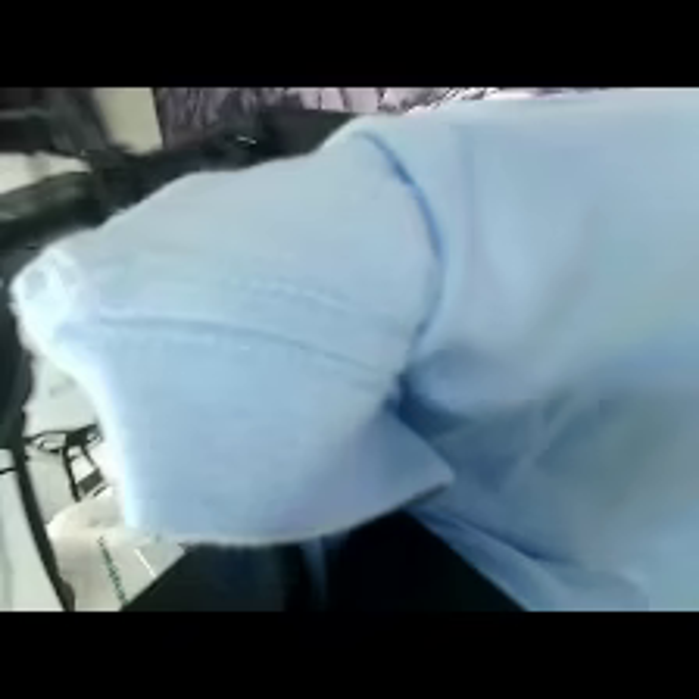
In this picture, how far from the camera is pixel column 494, row 588? Answer in millimeters. Answer in a sentence. Pixel column 494, row 588 lies at roughly 105 millimeters from the camera.
